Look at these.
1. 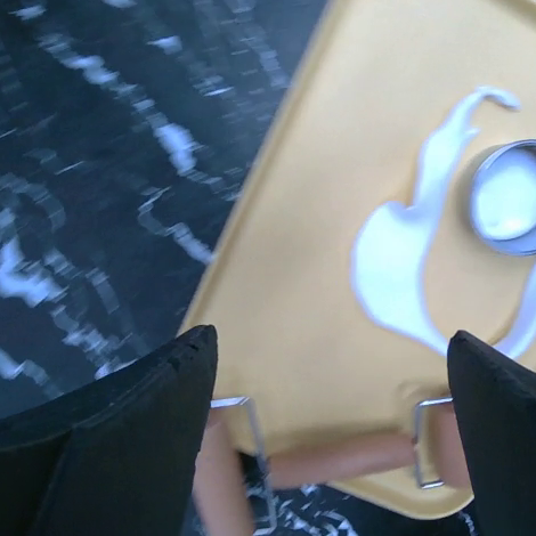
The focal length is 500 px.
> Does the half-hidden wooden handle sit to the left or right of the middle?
right
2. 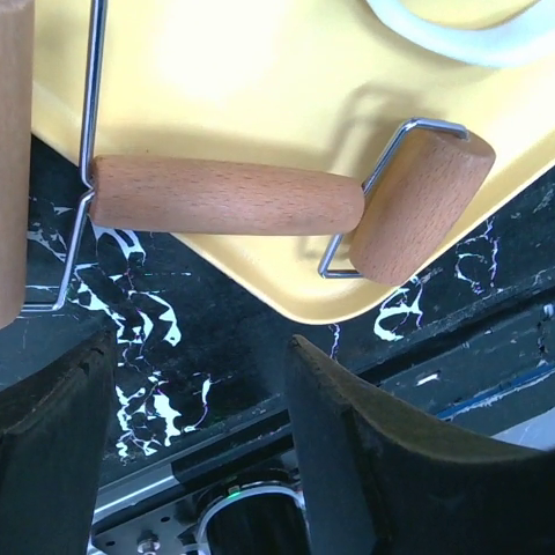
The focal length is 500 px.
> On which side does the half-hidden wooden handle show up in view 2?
right
